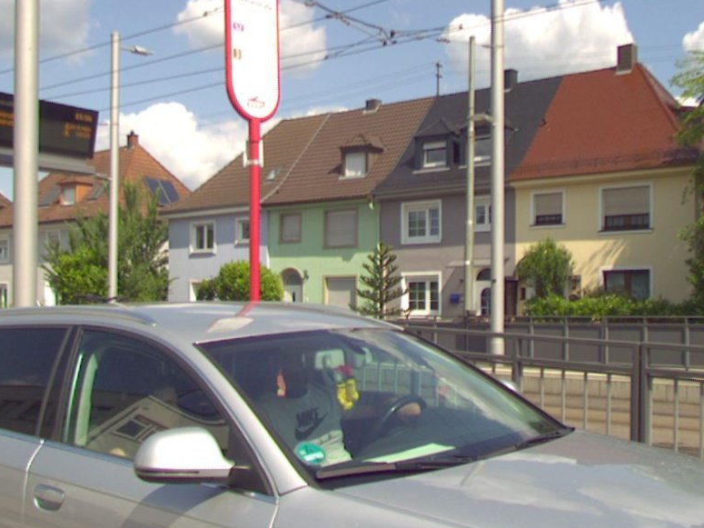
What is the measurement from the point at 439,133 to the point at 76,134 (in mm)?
28442

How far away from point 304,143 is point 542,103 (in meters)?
12.5

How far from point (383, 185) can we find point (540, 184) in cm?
723

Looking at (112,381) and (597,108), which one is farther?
(597,108)

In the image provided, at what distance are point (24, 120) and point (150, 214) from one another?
37.8 metres

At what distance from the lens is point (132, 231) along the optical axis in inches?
1663

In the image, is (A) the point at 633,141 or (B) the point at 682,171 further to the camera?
(A) the point at 633,141

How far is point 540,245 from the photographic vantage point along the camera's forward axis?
1348 inches

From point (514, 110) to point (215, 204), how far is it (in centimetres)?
1481

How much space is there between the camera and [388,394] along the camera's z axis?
12.6 ft

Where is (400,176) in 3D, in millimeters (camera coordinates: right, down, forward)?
(2000, -3578, 38907)

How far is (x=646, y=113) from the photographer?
113 feet

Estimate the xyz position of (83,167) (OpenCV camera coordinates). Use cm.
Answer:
(-328, -114, 1090)

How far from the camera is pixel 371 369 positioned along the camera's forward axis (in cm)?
405

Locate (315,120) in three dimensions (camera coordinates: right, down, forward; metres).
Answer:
(-1.89, -7.13, 46.63)

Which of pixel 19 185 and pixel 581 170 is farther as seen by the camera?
pixel 581 170

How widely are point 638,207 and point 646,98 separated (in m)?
5.17

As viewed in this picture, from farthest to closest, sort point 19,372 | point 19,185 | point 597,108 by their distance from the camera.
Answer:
point 597,108 → point 19,185 → point 19,372

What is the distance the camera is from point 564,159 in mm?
34358

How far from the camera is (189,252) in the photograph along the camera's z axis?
1765 inches

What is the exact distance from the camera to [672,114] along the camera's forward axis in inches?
1358

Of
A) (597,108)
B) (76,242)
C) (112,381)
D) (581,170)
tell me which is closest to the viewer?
(112,381)

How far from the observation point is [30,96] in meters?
9.11
